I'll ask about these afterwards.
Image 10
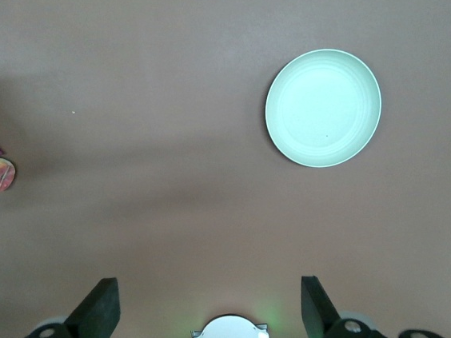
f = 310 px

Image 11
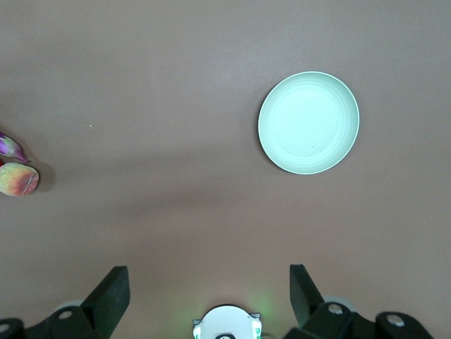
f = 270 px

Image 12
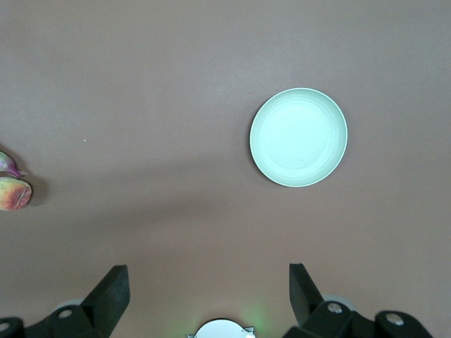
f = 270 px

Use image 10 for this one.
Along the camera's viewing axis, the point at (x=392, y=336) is 0.755 metres out.
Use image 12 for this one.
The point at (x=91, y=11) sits 0.568 metres from the camera.
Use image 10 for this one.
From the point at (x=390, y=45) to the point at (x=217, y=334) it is 0.708 metres.
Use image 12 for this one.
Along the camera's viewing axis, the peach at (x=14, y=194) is 0.587 metres out.
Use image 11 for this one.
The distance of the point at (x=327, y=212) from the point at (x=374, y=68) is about 0.345 metres.
